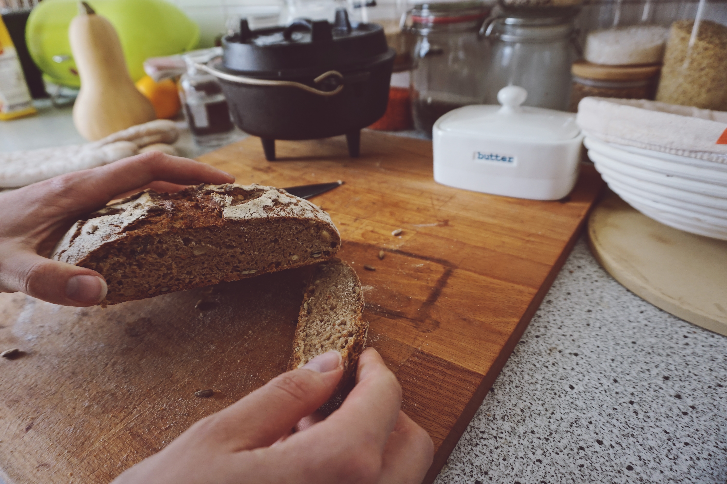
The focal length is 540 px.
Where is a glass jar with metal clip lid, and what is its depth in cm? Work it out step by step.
Location: (533, 55)
Edges: (526, 12), (539, 107)
Apparent span = √((539 − 526)² + (107 − 12)²) = 96 px
True span ≈ 12.3 cm
Distance from the camera = focal length × true span / apparent span = 540 × 12.3 / 96 = 69.2 cm
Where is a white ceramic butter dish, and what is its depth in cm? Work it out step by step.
Location: (508, 148)
Edges: (434, 144), (579, 154)
Apparent span = √((579 − 434)² + (154 − 144)²) = 145 px
True span ≈ 16.6 cm
Distance from the camera = focal length × true span / apparent span = 540 × 16.6 / 145 = 61.8 cm
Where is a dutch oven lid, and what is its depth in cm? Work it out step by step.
Location: (304, 46)
Edges: (224, 54), (385, 40)
Apparent span = √((385 − 224)² + (54 − 40)²) = 162 px
True span ≈ 19.7 cm
Distance from the camera = focal length × true span / apparent span = 540 × 19.7 / 162 = 65.7 cm
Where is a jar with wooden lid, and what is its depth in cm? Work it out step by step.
Location: (612, 81)
Edges: (573, 83), (658, 78)
Apparent span = √((658 − 573)² + (83 − 78)²) = 85 px
True span ≈ 9.7 cm
Distance from the camera = focal length × true span / apparent span = 540 × 9.7 / 85 = 61.6 cm
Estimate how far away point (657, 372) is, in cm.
41.5
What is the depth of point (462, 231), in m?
0.57
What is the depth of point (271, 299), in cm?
48.0
